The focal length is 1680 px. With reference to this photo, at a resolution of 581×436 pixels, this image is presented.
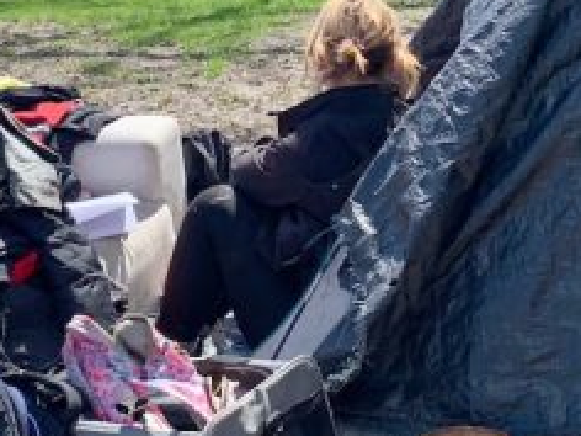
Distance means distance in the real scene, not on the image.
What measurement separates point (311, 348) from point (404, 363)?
0.80 feet

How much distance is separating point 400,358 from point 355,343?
177 mm

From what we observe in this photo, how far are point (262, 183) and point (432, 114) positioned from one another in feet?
1.97

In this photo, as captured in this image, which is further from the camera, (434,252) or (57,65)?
(57,65)

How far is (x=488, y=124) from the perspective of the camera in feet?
14.1

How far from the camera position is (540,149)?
168 inches

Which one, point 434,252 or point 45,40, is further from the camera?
point 45,40

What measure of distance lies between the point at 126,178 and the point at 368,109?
2.93 feet

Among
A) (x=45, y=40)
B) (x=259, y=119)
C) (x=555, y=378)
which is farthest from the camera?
(x=45, y=40)

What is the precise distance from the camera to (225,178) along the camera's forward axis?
18.9 ft

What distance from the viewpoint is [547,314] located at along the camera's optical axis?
4.24 metres

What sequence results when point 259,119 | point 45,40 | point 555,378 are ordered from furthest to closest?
point 45,40
point 259,119
point 555,378

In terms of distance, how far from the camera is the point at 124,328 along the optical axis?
397 centimetres

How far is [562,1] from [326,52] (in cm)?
76

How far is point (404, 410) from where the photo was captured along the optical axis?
4353 millimetres

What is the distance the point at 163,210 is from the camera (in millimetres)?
5282

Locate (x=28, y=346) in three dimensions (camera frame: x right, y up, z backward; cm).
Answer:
(-64, -31, -413)

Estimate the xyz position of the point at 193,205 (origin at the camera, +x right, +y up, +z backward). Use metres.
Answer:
(-0.28, 0.04, -4.88)

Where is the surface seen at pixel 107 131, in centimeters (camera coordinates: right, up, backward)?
(-57, 27, -522)

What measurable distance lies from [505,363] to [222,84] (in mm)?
4620

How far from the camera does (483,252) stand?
432cm

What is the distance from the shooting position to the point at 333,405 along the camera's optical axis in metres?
4.36

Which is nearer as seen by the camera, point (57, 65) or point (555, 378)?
point (555, 378)
